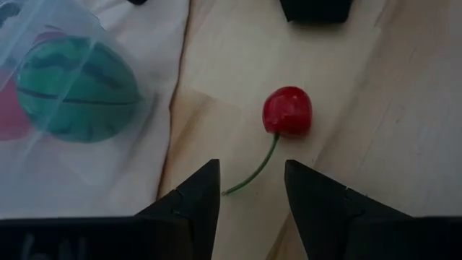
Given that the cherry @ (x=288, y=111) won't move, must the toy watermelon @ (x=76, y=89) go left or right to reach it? right
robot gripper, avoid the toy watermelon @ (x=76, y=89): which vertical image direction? down
